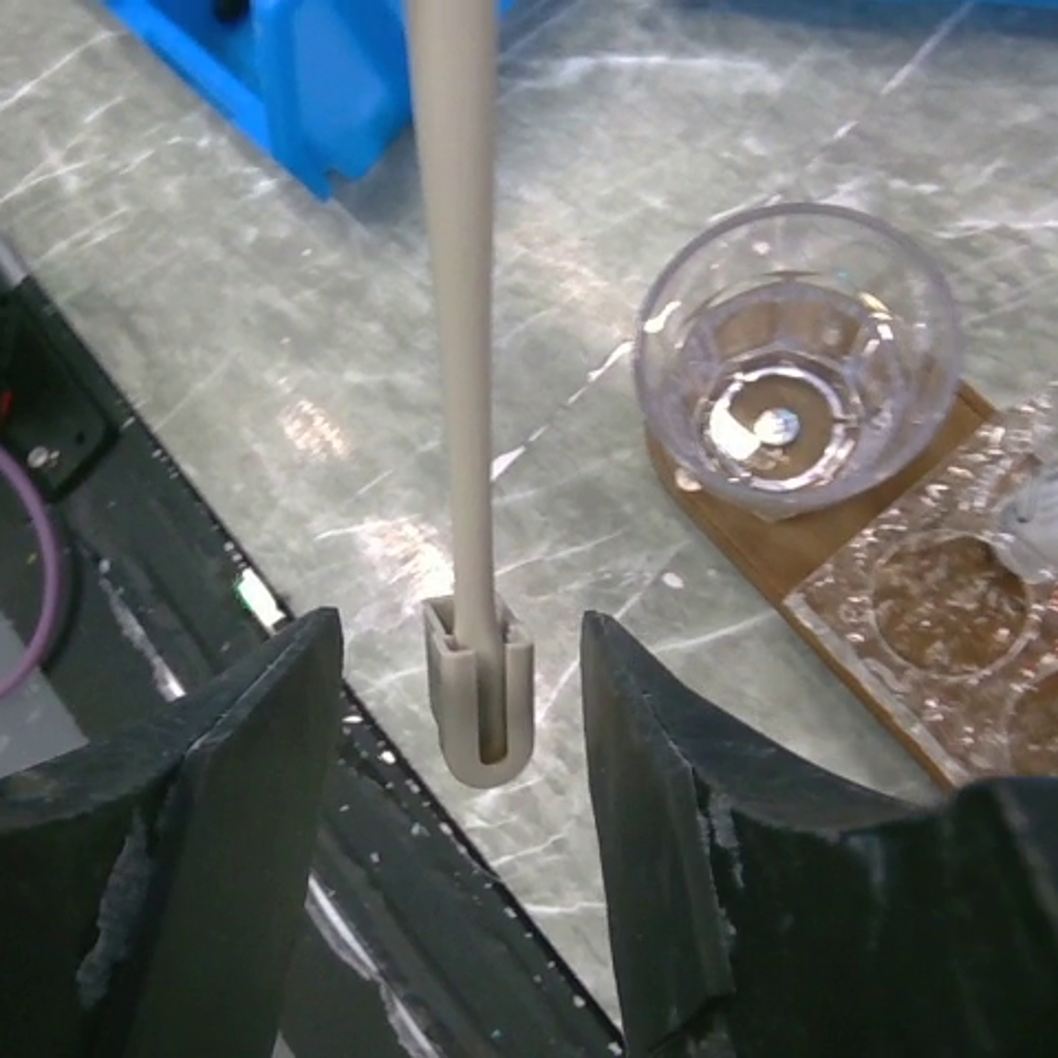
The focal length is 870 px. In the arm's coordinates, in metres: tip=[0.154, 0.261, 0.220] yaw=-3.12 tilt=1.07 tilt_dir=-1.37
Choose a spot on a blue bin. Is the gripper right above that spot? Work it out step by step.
Blue bin: pixel (307, 76)
Going straight down, the gripper lands at: (457, 631)
Offset right in the picture ≈ -0.115 m
Offset up in the picture ≈ 0.227 m
Picture right, in the arm's axes = (cos(yaw), sin(yaw)) = (cos(-3.12), sin(-3.12)) = (-1.000, -0.022)
Picture up, in the arm's axes = (-sin(yaw), cos(yaw)) = (0.022, -1.000)
Move = offset right × picture right + offset up × picture up = -0.115 × (-1.000, -0.022) + 0.227 × (0.022, -1.000) = (0.120, -0.224) m
New position = tip + move = (0.154, 0.261) + (0.120, -0.224) = (0.274, 0.037) m
Length of the move = √(0.120² + (-0.224)²) = 0.254 m
Lined up (within 0.02 m)? 0.254 ≥ 0.02, so no
